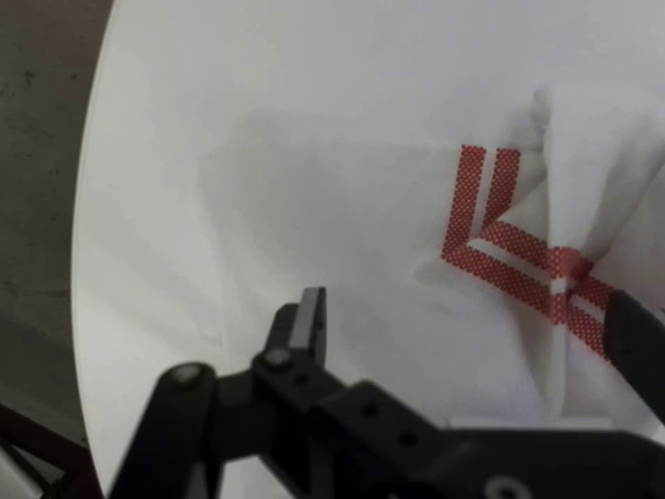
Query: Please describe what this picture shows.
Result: A white cloth with red stripes lies partly bunched up on a white surface with a curved edge, with black gripper parts in the foreground.
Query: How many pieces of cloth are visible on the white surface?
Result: There is one piece of cloth on the surface.
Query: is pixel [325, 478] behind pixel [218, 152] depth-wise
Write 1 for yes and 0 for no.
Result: 0
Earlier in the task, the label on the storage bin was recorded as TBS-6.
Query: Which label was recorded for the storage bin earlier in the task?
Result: TBS-6
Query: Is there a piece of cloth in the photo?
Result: Yes, there is.
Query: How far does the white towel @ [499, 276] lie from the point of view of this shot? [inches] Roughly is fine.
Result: 7 inches, roughly.
